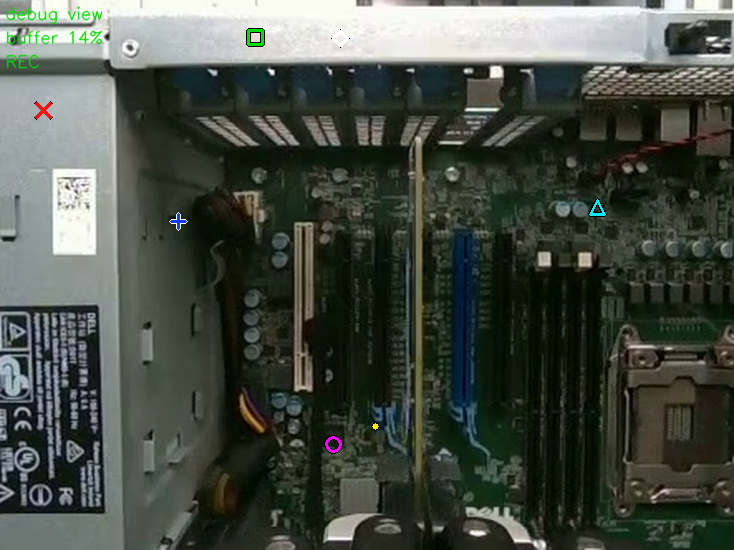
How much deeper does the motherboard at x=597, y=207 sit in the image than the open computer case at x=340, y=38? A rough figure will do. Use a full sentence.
The front-to-back separation from the open computer case at x=340, y=38 back to the motherboard at x=597, y=207 is 15 cm.

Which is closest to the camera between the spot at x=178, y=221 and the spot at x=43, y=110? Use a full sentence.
The nearer to the camera, of the spot at x=178, y=221 and the spot at x=43, y=110, is the spot at x=43, y=110.

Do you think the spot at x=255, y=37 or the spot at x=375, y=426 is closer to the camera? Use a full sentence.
Looking at the spot at x=255, y=37 and the spot at x=375, y=426, what sits nearer the lens is the spot at x=255, y=37.

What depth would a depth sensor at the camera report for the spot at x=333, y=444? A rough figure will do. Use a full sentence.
The range from the camera to the spot at x=333, y=444 is 35 cm.

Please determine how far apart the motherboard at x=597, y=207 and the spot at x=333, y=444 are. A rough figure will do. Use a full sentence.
Going straight from the motherboard at x=597, y=207 to the spot at x=333, y=444 covers 19 cm.

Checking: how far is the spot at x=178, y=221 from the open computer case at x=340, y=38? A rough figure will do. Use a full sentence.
Between the spot at x=178, y=221 and the open computer case at x=340, y=38, the distance is 11 cm.

